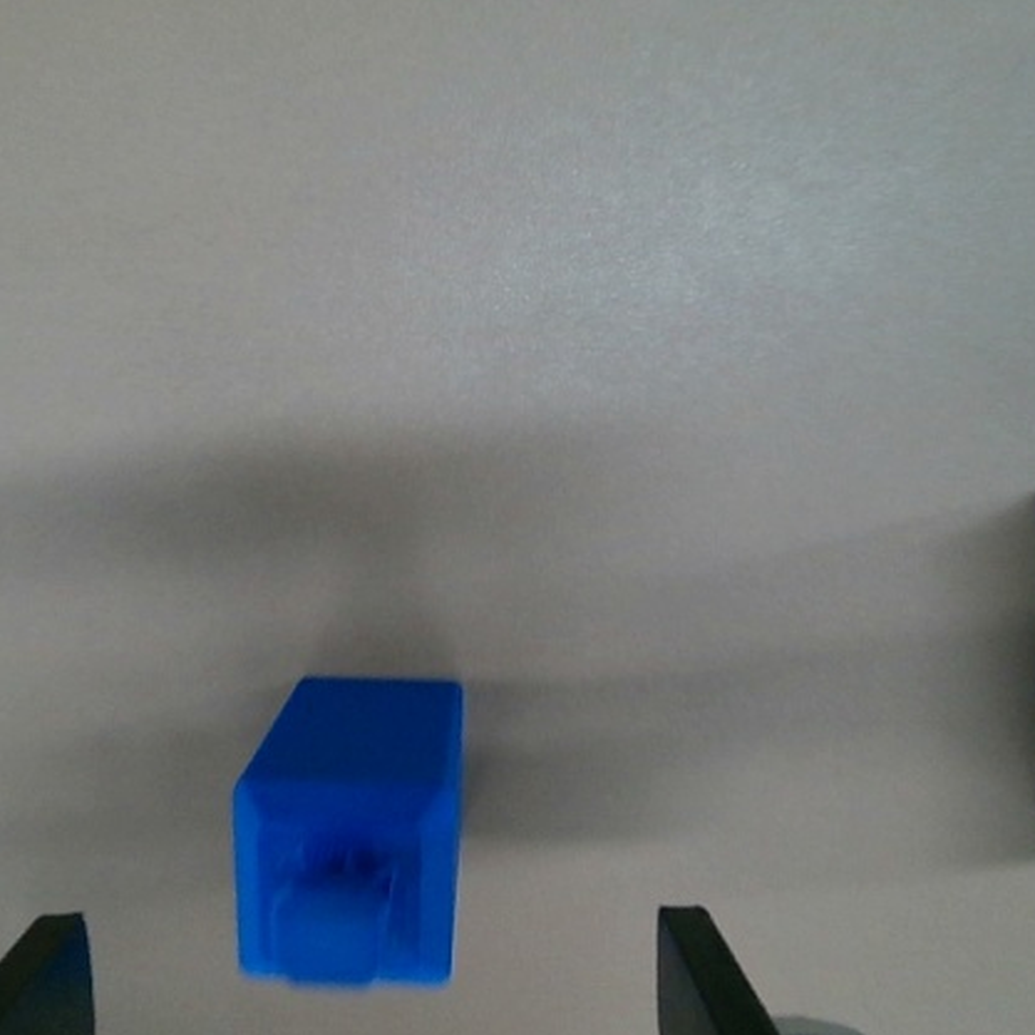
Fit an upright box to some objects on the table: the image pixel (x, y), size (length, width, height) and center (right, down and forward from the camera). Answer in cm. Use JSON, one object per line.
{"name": "blue plastic block", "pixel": [348, 810], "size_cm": [4.6, 4.5, 8.0], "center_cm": [-3.6, 6.9, 21.5]}

